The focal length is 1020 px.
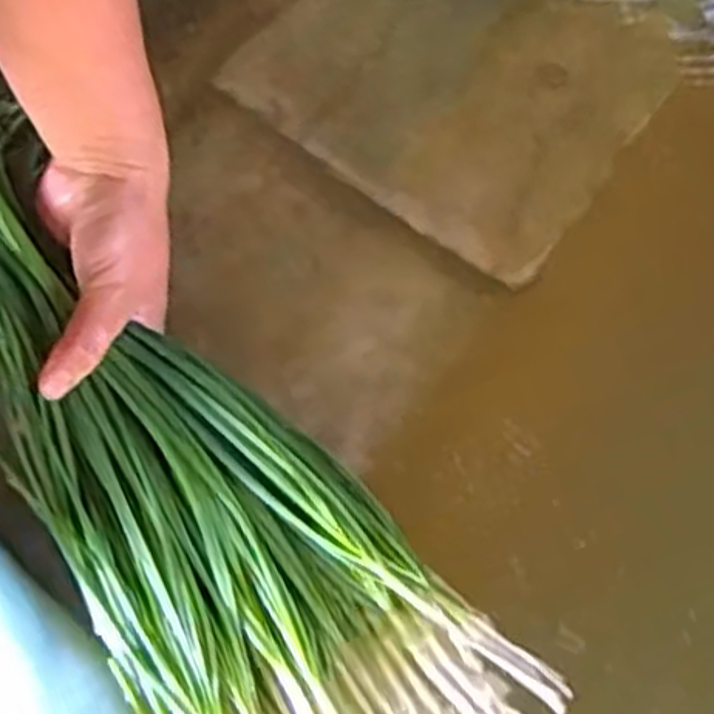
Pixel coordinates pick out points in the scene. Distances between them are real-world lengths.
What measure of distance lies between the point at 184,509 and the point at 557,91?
353 millimetres

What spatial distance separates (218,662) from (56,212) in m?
0.234

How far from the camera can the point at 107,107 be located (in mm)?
469

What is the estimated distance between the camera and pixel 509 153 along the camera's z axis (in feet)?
2.054

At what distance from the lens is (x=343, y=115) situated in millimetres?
639

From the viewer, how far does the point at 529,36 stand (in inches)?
25.60

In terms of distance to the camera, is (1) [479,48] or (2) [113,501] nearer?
(2) [113,501]

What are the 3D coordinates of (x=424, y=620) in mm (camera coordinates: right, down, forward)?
(33, 128, 490)

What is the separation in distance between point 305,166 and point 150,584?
281 millimetres

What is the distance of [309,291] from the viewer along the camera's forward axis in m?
0.607

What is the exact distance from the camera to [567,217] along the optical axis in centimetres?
63.1

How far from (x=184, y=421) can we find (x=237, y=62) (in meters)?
0.266

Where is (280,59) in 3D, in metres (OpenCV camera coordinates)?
(-0.048, -0.186, 0.651)

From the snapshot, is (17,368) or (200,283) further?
(200,283)

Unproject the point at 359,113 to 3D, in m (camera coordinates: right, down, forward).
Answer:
(0.001, -0.149, 0.639)

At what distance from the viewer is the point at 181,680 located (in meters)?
0.461

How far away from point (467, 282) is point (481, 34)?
0.169 m

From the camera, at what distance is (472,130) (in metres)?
0.635

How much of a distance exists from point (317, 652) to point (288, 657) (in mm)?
15

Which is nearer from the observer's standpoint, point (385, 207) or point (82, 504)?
point (82, 504)

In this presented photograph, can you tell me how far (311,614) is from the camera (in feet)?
1.574
